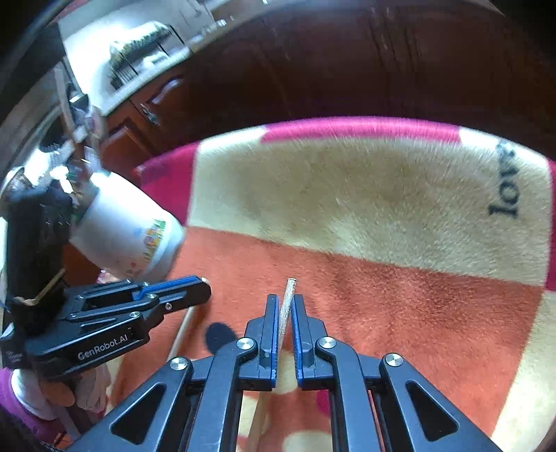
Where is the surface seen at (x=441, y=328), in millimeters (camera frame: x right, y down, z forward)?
(94, 47, 92)

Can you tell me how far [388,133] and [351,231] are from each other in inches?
2.94

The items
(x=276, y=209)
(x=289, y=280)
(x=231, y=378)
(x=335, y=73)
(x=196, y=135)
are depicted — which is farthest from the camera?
(x=196, y=135)

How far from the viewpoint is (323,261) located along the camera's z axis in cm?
14.7

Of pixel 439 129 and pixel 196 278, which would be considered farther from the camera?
pixel 196 278

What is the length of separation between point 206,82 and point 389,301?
1.144 metres

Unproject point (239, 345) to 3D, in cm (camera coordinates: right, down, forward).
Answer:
(-1.6, 3.9, 7.8)

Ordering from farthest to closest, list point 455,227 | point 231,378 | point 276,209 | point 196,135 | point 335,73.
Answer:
1. point 196,135
2. point 335,73
3. point 276,209
4. point 455,227
5. point 231,378

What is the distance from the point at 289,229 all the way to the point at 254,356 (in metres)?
0.112

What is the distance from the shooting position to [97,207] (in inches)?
5.46

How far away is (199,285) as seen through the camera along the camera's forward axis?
6.28 inches

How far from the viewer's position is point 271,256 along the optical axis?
0.169 metres

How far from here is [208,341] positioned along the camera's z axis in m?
0.154

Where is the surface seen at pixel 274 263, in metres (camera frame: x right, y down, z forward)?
(-0.004, 0.013, 0.165)

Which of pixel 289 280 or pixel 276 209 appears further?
pixel 276 209

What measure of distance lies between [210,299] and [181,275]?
0.054 meters

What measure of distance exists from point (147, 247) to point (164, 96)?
0.848 metres

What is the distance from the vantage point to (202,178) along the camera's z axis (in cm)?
22.2

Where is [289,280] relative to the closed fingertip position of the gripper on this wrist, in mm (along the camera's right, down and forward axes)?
(6, -14, 14)

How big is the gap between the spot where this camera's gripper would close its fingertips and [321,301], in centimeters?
2.7

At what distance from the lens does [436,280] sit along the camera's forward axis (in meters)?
0.103

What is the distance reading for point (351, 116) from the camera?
718mm

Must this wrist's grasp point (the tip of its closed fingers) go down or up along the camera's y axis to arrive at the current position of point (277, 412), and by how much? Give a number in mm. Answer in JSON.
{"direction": "down", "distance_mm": 69}

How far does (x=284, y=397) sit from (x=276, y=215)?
139mm

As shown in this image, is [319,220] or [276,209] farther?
[276,209]

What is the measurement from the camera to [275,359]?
7.4cm

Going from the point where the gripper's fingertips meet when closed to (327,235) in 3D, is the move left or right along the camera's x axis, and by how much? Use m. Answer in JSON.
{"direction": "right", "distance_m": 0.033}
